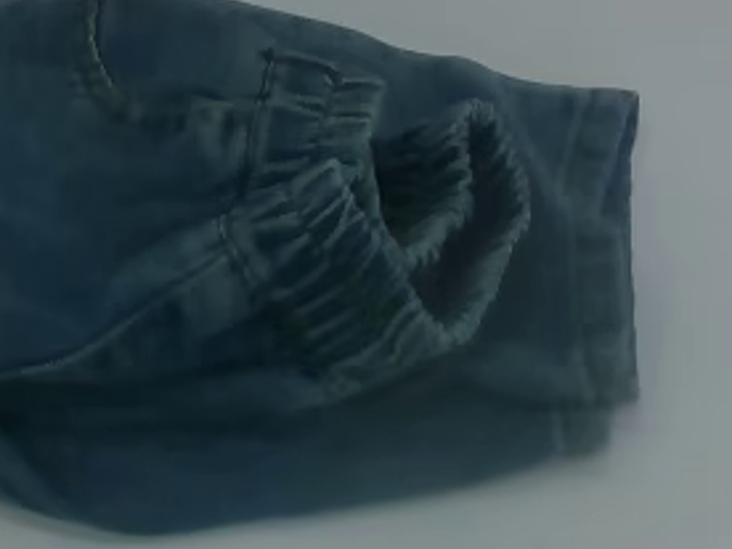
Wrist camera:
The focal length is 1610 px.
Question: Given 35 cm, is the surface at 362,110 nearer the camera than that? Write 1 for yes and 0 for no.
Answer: 0

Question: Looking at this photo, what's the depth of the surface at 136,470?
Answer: From the lens, the surface at 136,470 is about 55.2 cm away.

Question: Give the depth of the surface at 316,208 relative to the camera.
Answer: In camera coordinates, the surface at 316,208 has a depth of 54.5 cm.

